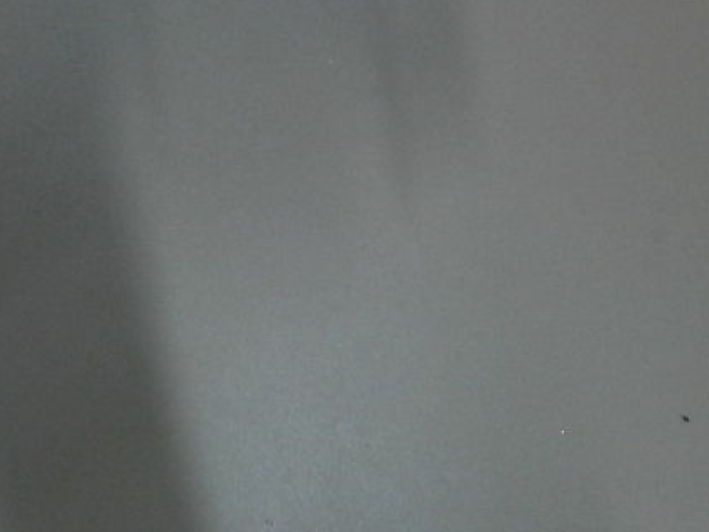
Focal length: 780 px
Find the real distance, not the image one, between point (296, 208) and point (517, 156).
[1] 6.8 cm
[2] 9.9 cm
[3] 14.5 cm
Answer:
2
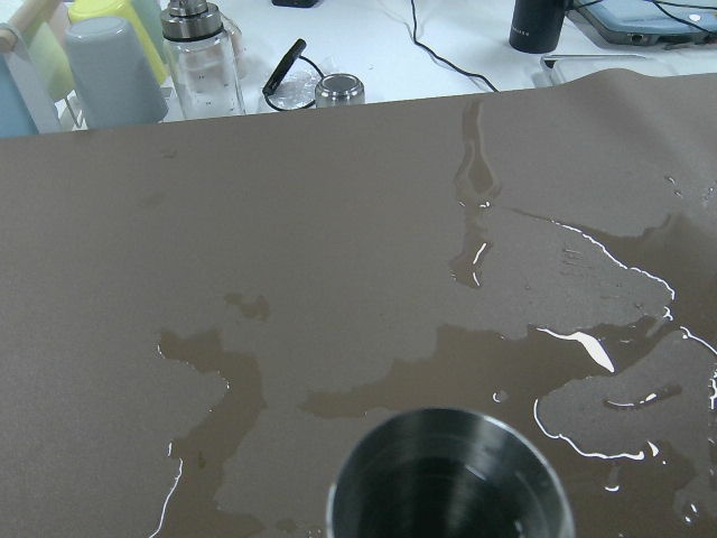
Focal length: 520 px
Find the real distance, not the image one, between point (27, 305) and point (691, 463).
[1] 34.7 cm
[2] 161.1 cm
[3] 16.1 cm
[4] 74.8 cm
Answer:
1
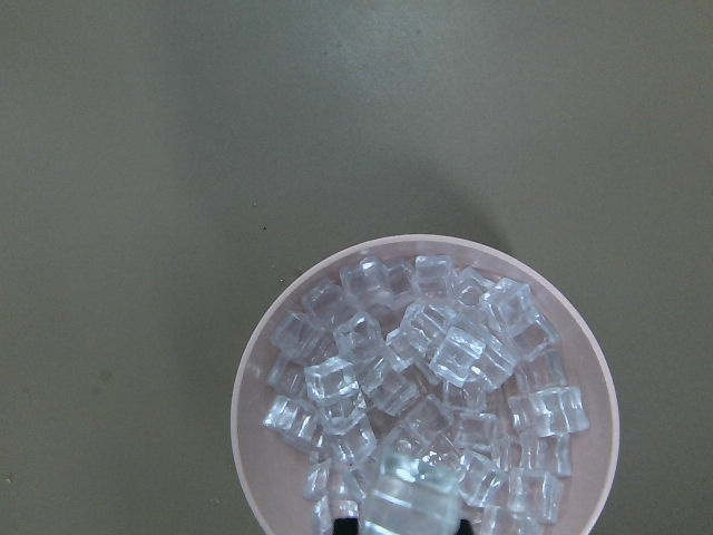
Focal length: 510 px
Find the real distance, not the image one, between point (460, 381) and point (312, 517).
[1] 12.0 cm
[2] 23.8 cm
Answer:
1
